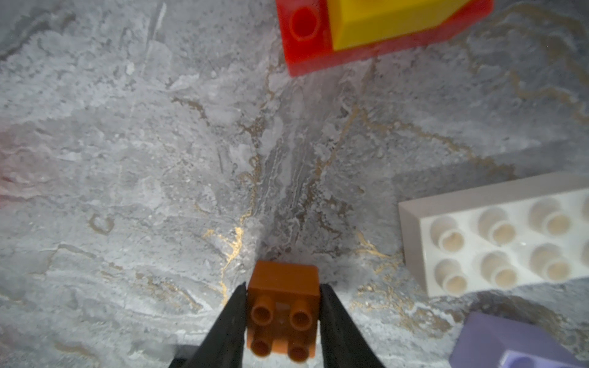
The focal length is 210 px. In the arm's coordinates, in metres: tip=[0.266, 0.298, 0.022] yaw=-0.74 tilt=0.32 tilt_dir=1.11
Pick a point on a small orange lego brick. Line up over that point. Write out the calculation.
Small orange lego brick: at (282, 306)
Where the gripper would land: (287, 297)
Offset right in the picture ≈ -0.001 m
Offset up in the picture ≈ 0.001 m
Picture right, in the arm's axes = (cos(yaw), sin(yaw)) = (cos(-0.74), sin(-0.74)) = (0.738, -0.674)
Picture up, in the arm's axes = (-sin(yaw), cos(yaw)) = (0.674, 0.738)
Move = offset right × picture right + offset up × picture up = -0.001 × (0.738, -0.674) + 0.001 × (0.674, 0.738) = (0.000, 0.001) m
Target = tip + move = (0.266, 0.298) + (0.000, 0.001) = (0.266, 0.299) m
Distance to move = √(0.000² + 0.001²) = 0.001 m
Already lined up (within 0.02 m)? 0.001 < 0.02, so yes
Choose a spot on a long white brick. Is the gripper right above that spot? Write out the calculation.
Long white brick: at (497, 235)
Where the gripper would land: (287, 297)
Offset right in the picture ≈ 0.075 m
Offset up in the picture ≈ 0.036 m
Picture right, in the arm's axes = (cos(yaw), sin(yaw)) = (cos(-0.74), sin(-0.74)) = (0.738, -0.674)
Picture up, in the arm's axes = (-sin(yaw), cos(yaw)) = (0.674, 0.738)
Move = offset right × picture right + offset up × picture up = 0.075 × (0.738, -0.674) + 0.036 × (0.674, 0.738) = (0.080, -0.024) m
Target = tip + move = (0.266, 0.298) + (0.080, -0.024) = (0.346, 0.274) m
Distance to move = √(0.080² + (-0.024)²) = 0.084 m
Lined up (within 0.02 m)? 0.084 ≥ 0.02, so no
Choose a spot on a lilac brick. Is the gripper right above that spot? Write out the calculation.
Lilac brick: at (510, 343)
Where the gripper would land: (287, 297)
Offset right in the picture ≈ 0.094 m
Offset up in the picture ≈ -0.011 m
Picture right, in the arm's axes = (cos(yaw), sin(yaw)) = (cos(-0.74), sin(-0.74)) = (0.738, -0.674)
Picture up, in the arm's axes = (-sin(yaw), cos(yaw)) = (0.674, 0.738)
Move = offset right × picture right + offset up × picture up = 0.094 × (0.738, -0.674) + (-0.011) × (0.674, 0.738) = (0.062, -0.071) m
Target = tip + move = (0.266, 0.298) + (0.062, -0.071) = (0.328, 0.227) m
Distance to move = √(0.062² + (-0.071)²) = 0.094 m
Lined up (within 0.02 m)? 0.094 ≥ 0.02, so no
